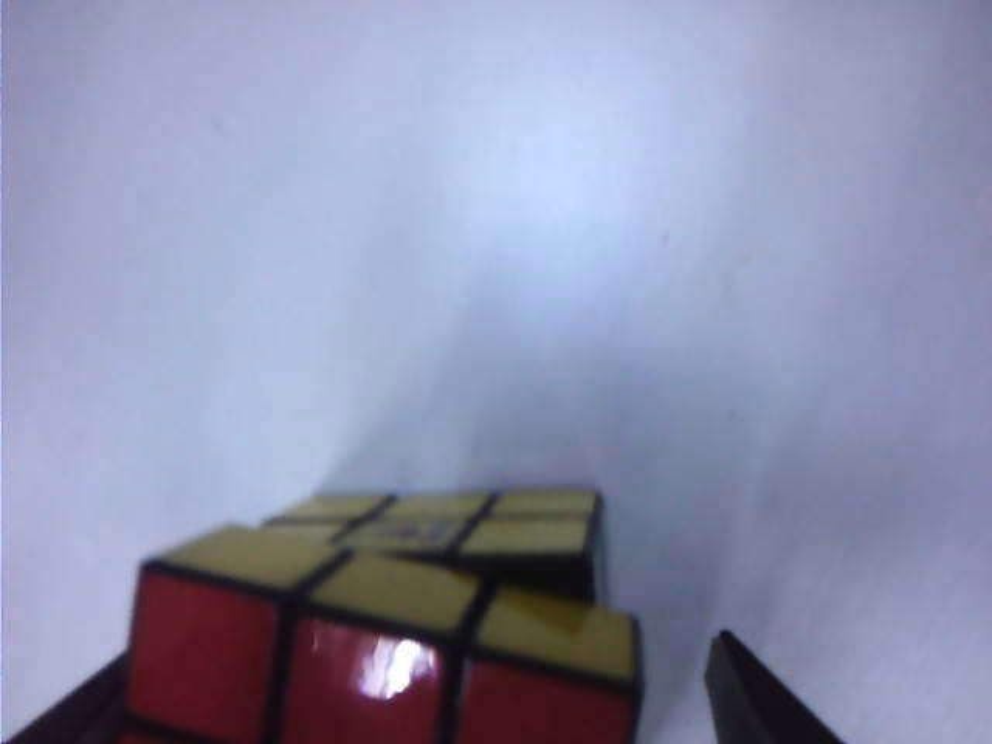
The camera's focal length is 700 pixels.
the cube at pixel (552, 675) fingertip range ... 25 mm.
